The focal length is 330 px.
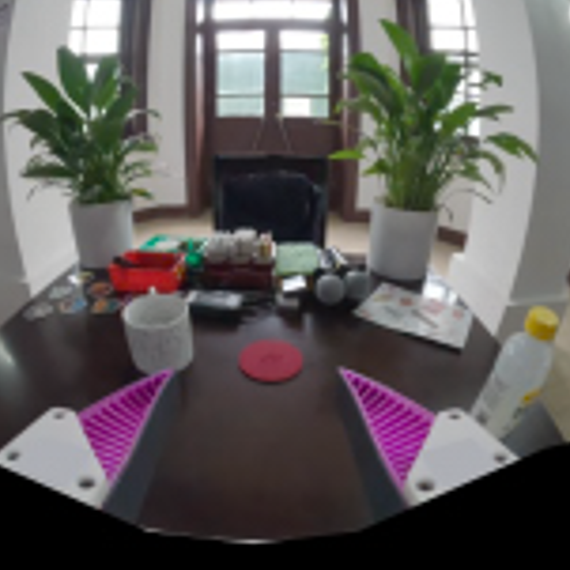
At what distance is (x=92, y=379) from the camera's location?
387 millimetres

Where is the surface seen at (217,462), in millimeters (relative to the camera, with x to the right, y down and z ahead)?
(-65, 188, 304)

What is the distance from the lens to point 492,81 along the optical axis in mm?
516

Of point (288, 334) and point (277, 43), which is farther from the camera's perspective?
point (277, 43)

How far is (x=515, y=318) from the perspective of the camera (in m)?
1.124

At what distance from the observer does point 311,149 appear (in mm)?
3494

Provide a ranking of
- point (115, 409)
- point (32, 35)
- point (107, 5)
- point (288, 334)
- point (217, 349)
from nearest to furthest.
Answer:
point (115, 409)
point (217, 349)
point (288, 334)
point (32, 35)
point (107, 5)

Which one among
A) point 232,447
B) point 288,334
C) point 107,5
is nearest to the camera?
point 232,447

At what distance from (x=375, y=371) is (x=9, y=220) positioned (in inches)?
56.28

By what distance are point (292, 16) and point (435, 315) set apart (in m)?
3.710

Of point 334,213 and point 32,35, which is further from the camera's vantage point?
point 334,213

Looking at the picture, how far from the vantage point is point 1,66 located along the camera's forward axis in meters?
0.679

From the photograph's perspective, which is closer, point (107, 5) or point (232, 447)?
point (232, 447)

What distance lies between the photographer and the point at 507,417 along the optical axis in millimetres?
265

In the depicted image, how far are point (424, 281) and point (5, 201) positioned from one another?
1.507m

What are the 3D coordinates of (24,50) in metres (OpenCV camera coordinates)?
(-1.065, -0.935, 0.752)

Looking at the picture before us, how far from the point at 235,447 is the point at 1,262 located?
4.818 ft

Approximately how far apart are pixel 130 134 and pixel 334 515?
3.778 meters

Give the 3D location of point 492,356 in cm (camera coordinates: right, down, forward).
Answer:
(33.9, 12.7, 44.9)

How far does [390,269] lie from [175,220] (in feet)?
10.072

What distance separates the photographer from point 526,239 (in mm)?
1001

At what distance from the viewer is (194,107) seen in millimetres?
2953

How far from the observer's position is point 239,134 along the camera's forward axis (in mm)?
3413
